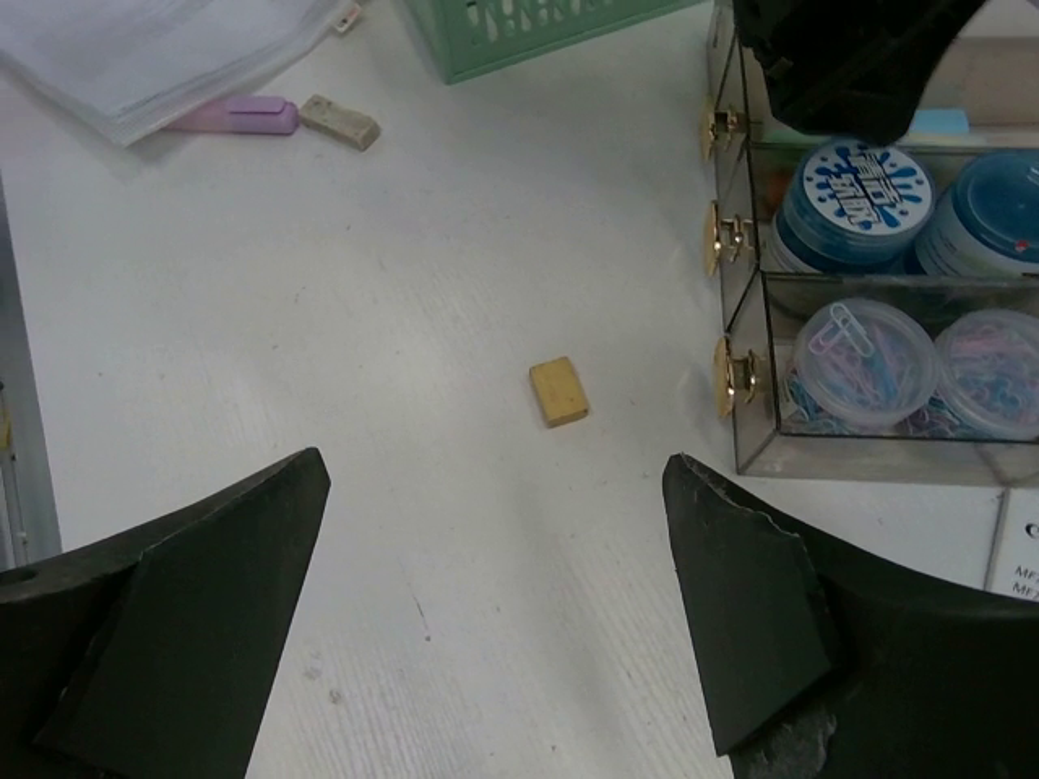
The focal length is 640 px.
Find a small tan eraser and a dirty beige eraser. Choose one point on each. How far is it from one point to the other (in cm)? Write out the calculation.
Small tan eraser: pixel (557, 385), depth: about 33.0 cm
Dirty beige eraser: pixel (348, 125), depth: about 41.7 cm
Gap in the image plane: about 21.8 cm
Depth gap = 41.7 - 33.0 = 8.7 cm
Straight-line distance = sqrt(gap in the image plane^2 + depth gap^2) = sqrt(21.8^2 + 8.7^2) = 23.5 cm
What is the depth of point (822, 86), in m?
0.246
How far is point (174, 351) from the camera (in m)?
0.366
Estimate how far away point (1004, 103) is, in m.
0.381
